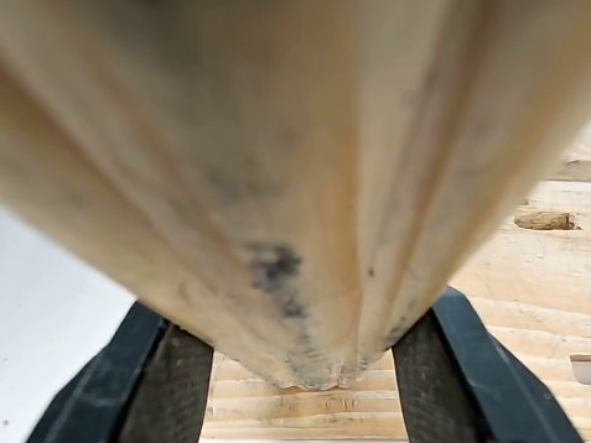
> How far is it from the spot at pixel (519, 120) over to the leg at (297, 140)? Measure in centimetres.
3
> Which is nearer in depth, the leg at (297, 140) or the spot at pixel (573, 343)?
leg at (297, 140)
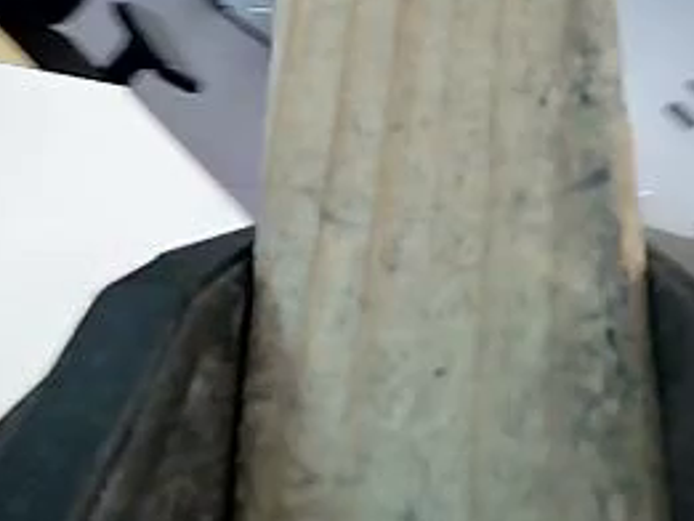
> How far is it from the spot at pixel (285, 309) over to the spot at pixel (320, 392)? Measure in centimetres.
1
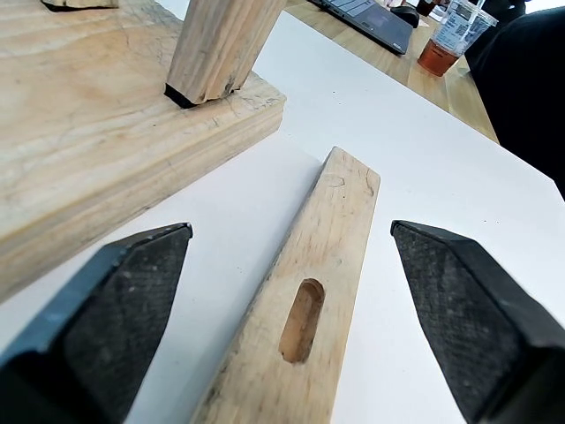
> How far is it from the cup at (450, 36) over to the spot at pixel (184, 207)? Measure in centimetres.
57
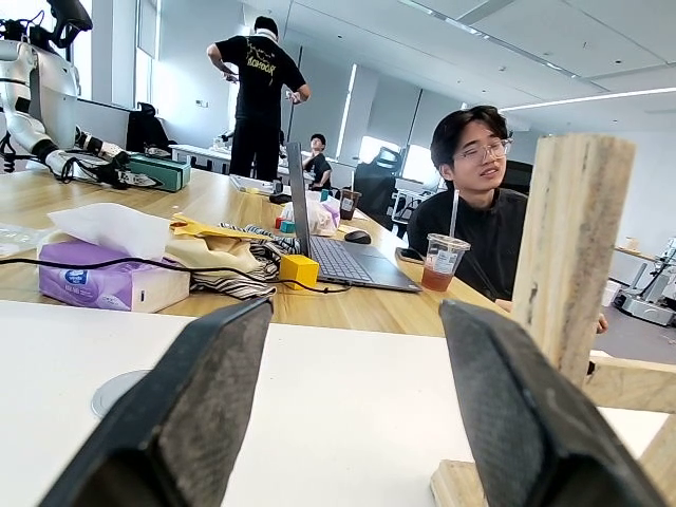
> How far is it from the teal box at (158, 172) over to the spot at pixel (417, 305)? Measure in centimetres.
81
